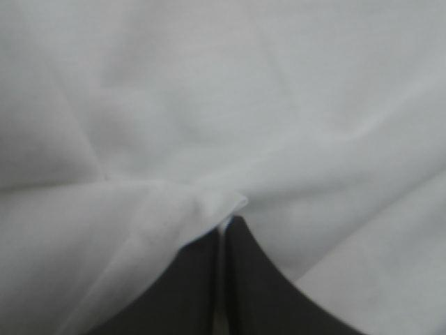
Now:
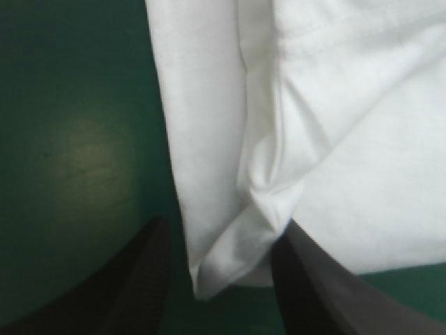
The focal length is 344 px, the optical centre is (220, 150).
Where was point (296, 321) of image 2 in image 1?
on the gripper
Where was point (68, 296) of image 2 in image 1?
on the gripper
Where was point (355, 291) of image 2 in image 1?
on the gripper
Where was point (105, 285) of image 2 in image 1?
on the gripper
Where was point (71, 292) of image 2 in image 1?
on the gripper
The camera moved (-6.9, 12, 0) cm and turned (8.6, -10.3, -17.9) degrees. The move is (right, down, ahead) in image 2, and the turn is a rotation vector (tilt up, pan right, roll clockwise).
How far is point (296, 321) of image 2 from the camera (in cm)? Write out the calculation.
In image 1: it moves with the camera, so can't triangulate
Depth: about 9.0 cm
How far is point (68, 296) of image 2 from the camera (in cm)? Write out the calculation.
In image 1: it moves with the camera, so can't triangulate
Depth: about 7.1 cm
